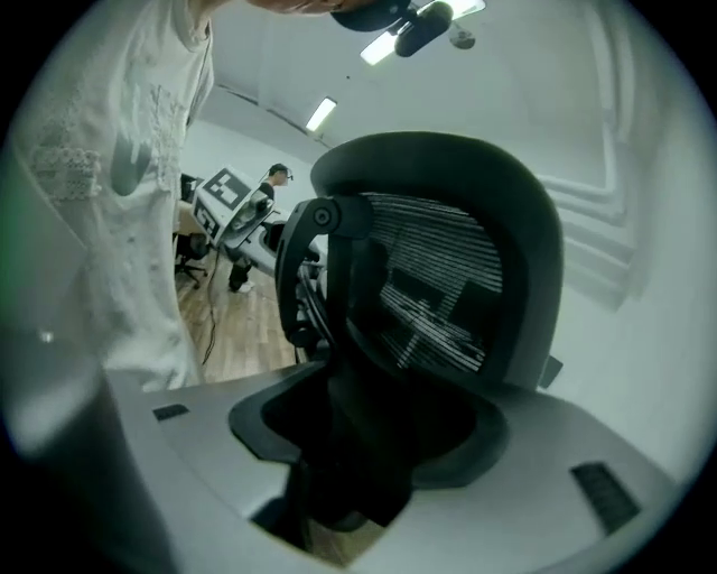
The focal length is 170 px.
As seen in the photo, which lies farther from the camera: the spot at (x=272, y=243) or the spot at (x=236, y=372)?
The spot at (x=236, y=372).

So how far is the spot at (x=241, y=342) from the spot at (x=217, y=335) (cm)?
20.9 cm.

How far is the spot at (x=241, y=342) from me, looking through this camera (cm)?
118.9 cm.

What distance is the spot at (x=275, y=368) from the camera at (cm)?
112.8 cm.

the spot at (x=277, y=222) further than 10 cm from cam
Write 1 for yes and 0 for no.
1

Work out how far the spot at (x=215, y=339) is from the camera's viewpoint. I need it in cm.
107.7 cm.

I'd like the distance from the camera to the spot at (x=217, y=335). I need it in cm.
111.7 cm.

